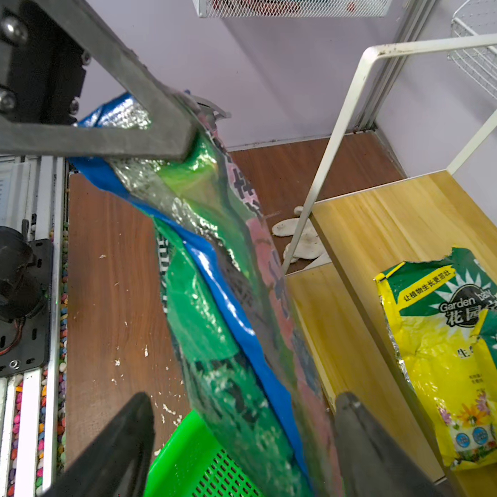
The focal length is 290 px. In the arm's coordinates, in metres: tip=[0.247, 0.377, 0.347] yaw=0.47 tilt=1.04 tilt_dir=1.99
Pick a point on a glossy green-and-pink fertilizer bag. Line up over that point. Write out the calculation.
Glossy green-and-pink fertilizer bag: at (241, 349)
Spot straight below the gripper: (243, 411)
Gap right in the picture ≈ -0.002 m
Gap up in the picture ≈ 0.016 m
Picture right, in the arm's axes = (cos(yaw), sin(yaw)) = (cos(0.47), sin(0.47)) = (0.892, 0.453)
Picture up, in the arm's axes = (-sin(yaw), cos(yaw)) = (-0.453, 0.892)
Move = gap right × picture right + gap up × picture up = -0.002 × (0.892, 0.453) + 0.016 × (-0.453, 0.892) = (-0.009, 0.013) m
Goal = tip + move = (0.247, 0.377) + (-0.009, 0.013) = (0.238, 0.390) m
Distance to move = √((-0.009)² + 0.013²) = 0.016 m
Lined up before moving (within 0.02 m)? 0.016 < 0.02, so yes
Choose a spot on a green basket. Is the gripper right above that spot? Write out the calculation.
Green basket: at (195, 479)
Spot straight below the gripper: (243, 411)
Gap right in the picture ≈ -0.025 m
Gap up in the picture ≈ -0.042 m
Picture right, in the arm's axes = (cos(yaw), sin(yaw)) = (cos(0.47), sin(0.47)) = (0.892, 0.453)
Picture up, in the arm's axes = (-sin(yaw), cos(yaw)) = (-0.453, 0.892)
Move = gap right × picture right + gap up × picture up = -0.025 × (0.892, 0.453) + (-0.042) × (-0.453, 0.892) = (-0.003, -0.049) m
Goal = tip + move = (0.247, 0.377) + (-0.003, -0.049) = (0.244, 0.328) m
Distance to move = √((-0.003)² + (-0.049)²) = 0.049 m
Lined up (within 0.02 m)? 0.049 ≥ 0.02, so no
